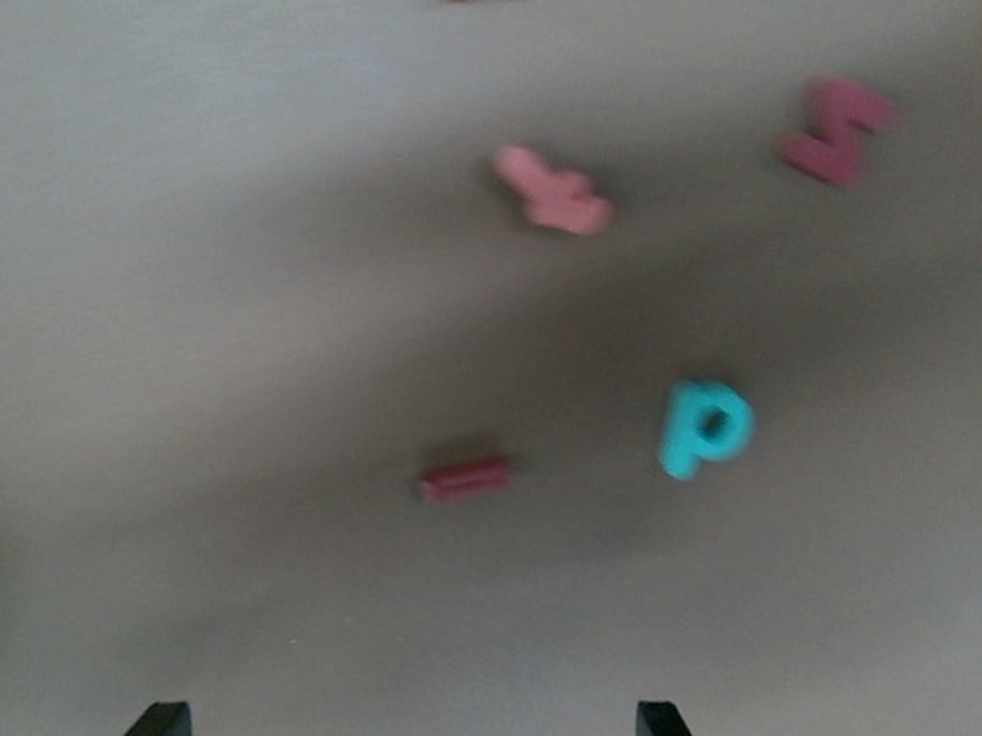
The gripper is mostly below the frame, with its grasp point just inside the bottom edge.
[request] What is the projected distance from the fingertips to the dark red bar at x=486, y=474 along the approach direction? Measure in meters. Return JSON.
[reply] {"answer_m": 0.089}
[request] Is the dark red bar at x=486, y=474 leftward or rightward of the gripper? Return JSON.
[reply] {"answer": "right"}
